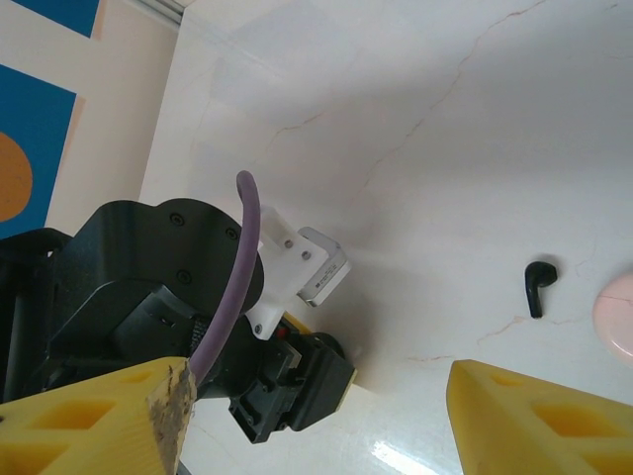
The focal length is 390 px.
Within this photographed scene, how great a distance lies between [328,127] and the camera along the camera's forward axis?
38.9 centimetres

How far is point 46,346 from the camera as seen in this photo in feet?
0.484

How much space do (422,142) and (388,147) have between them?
3.4 centimetres

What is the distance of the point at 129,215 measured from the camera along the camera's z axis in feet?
0.468

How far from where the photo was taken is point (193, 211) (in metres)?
0.167

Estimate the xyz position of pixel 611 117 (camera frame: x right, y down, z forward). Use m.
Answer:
(0.170, -0.068, 0.219)

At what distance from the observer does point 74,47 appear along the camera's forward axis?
70.7 cm

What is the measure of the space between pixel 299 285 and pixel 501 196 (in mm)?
145

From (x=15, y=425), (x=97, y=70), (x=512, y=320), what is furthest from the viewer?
(x=97, y=70)

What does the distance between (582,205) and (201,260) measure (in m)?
0.212

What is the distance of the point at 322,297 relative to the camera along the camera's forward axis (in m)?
0.258

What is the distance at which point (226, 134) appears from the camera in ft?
1.771

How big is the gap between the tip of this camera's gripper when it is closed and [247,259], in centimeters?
5.7

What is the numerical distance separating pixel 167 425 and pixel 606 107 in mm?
269

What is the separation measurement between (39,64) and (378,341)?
0.753 metres

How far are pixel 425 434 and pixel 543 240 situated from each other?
148 mm

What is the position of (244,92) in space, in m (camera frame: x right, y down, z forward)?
(-0.093, -0.195, 0.525)

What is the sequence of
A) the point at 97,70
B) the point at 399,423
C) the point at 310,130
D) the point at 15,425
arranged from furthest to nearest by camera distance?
the point at 97,70 → the point at 310,130 → the point at 399,423 → the point at 15,425

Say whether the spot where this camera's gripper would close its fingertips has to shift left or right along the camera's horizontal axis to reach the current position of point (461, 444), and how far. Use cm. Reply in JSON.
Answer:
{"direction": "right", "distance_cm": 3.1}

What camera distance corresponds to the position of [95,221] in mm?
143

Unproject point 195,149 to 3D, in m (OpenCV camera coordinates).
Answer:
(-0.184, -0.134, 0.601)

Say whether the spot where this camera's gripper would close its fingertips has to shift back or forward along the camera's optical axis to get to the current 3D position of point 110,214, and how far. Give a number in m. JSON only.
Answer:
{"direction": "forward", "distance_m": 0.048}

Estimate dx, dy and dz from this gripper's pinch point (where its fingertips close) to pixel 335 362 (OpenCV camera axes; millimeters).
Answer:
(13, 51, 165)

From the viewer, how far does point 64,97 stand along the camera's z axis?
702mm

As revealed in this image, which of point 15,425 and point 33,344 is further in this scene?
point 33,344

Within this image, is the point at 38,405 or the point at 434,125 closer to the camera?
the point at 38,405

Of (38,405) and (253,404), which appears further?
(253,404)
